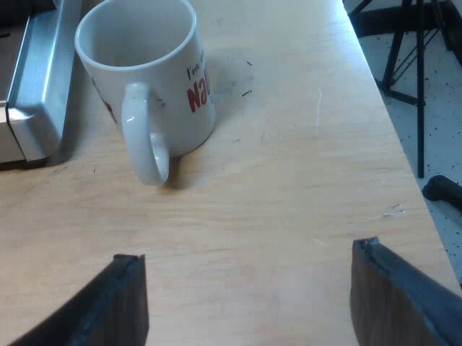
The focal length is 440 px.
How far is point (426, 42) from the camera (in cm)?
144.5
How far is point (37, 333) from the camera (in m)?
0.076
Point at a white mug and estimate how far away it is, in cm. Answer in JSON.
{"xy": [140, 50], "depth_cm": 34.6}
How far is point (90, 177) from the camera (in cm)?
34.6
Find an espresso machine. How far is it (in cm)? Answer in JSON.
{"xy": [37, 28], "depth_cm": 37.0}
